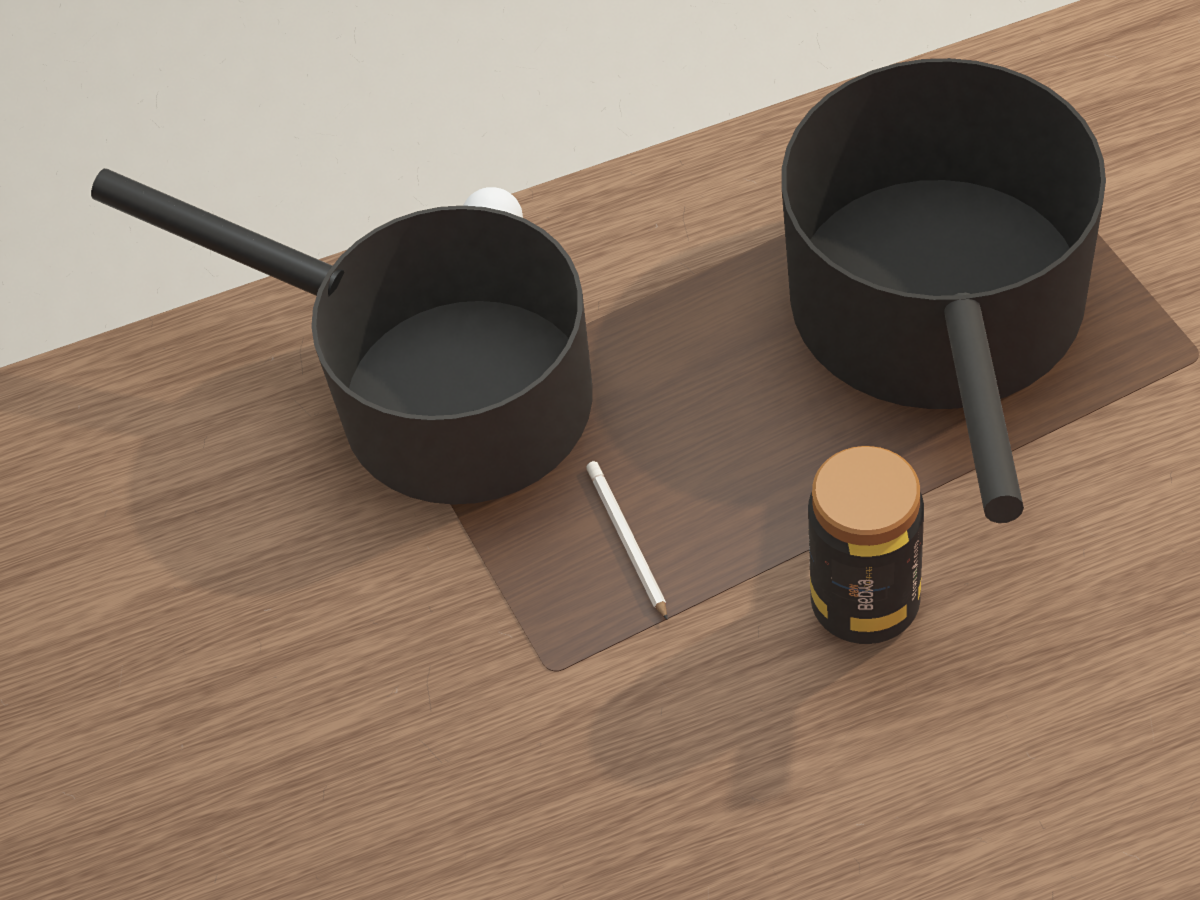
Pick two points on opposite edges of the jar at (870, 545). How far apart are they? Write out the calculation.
True size: about 6.4 cm
Opposite edges: (809, 545), (922, 545)
Size in pixels = 922 - 809 = 113 px
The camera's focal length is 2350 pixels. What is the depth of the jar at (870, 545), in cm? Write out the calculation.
Depth = focal length * true size / size in pixels = 2350 * 6.4 / 113 = 133.1 cm
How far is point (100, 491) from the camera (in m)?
1.522
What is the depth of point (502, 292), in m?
1.567
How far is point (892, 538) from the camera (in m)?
1.316
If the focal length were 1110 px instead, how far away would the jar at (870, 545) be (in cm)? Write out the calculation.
Depth = focal length * true size / size in pixels = 1110 * 6.4 / 113 = 62.9 cm
